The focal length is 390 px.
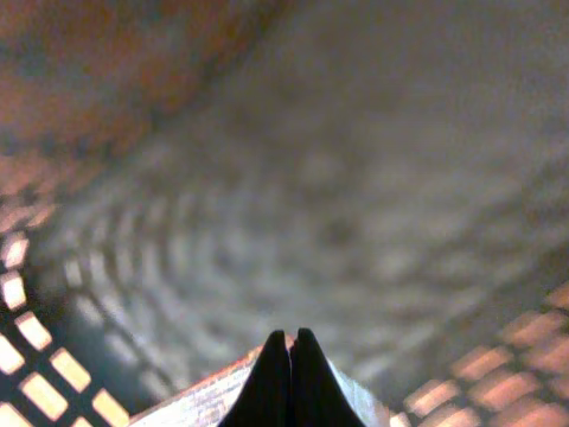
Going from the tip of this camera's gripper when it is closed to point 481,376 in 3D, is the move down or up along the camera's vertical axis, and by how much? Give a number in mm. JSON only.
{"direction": "down", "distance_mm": 60}

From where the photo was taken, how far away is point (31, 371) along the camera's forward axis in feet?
0.73

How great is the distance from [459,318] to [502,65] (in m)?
0.15

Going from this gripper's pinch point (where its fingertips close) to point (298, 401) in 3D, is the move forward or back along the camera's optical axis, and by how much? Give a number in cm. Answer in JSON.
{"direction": "back", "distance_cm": 3.1}

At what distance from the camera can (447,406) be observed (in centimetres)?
21.8

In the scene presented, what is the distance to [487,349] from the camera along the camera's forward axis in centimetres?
22.9

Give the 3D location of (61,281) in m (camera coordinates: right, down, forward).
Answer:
(-0.142, 0.043, 0.247)

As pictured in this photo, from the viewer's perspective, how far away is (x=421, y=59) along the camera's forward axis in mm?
214

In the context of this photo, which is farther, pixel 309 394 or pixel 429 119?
pixel 429 119

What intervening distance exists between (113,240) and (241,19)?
15.0cm

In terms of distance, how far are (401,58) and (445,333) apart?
0.564 feet

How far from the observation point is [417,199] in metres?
0.23

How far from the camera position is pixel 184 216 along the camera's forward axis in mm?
239

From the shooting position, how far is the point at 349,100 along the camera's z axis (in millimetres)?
221

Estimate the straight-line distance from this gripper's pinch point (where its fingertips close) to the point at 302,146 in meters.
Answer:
0.15

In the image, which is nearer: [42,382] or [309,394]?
[309,394]

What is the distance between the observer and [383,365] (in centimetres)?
25.0

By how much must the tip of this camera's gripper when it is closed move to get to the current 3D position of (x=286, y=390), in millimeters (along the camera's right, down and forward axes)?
(-1, -3, -27)

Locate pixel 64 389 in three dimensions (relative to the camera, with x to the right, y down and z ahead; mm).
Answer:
(-132, 106, 233)

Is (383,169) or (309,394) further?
(383,169)

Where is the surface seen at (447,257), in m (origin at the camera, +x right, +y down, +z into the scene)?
(0.102, 0.028, 0.237)

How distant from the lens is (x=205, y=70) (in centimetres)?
20.8

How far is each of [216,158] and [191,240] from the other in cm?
5.3

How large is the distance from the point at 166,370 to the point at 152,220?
0.10 metres

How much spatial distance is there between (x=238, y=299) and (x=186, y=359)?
56 mm
